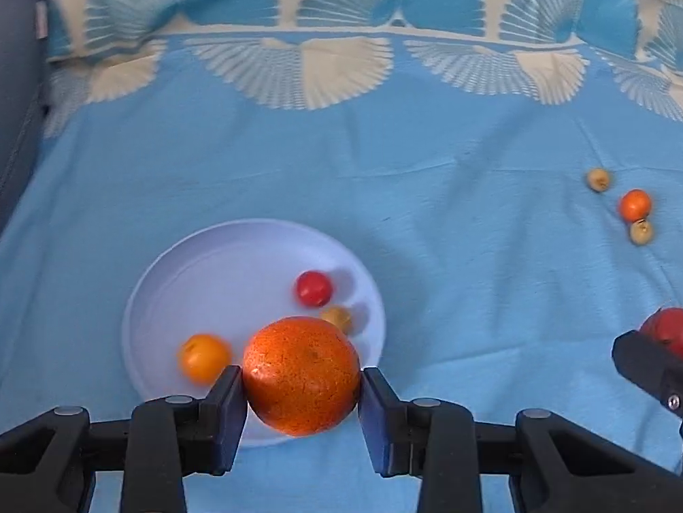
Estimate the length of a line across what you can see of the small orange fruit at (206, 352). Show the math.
True size ≈ 3.6 cm
Edge pixels: (187, 377), (220, 337)
Size in the image = √((220 − 187)² + (377 − 337)²) = 52 px
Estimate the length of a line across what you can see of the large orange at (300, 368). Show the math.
True size ≈ 3.4 cm
Edge pixels: (294, 317), (309, 435)
Size in the image = √((309 − 294)² + (435 − 317)²) = 119 px
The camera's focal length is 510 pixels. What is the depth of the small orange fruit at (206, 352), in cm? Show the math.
Depth = focal length × true size ÷ size in the image = 510 × 3.6 ÷ 52 = 35.3 cm
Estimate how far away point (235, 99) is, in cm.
54.1
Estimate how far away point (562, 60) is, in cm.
59.2
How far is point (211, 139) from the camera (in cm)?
51.1
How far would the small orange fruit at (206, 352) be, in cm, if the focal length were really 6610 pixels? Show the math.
Depth = focal length × true size ÷ size in the image = 6610 × 3.6 ÷ 52 = 457.6 cm
